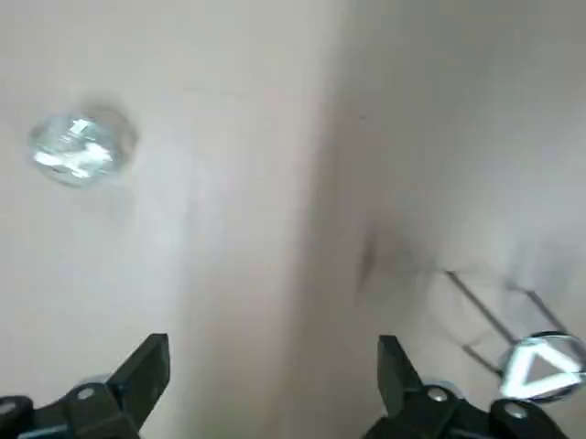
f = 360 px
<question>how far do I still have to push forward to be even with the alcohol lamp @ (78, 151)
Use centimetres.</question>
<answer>about 25.8cm</answer>
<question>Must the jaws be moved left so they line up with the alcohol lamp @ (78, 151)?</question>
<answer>yep</answer>
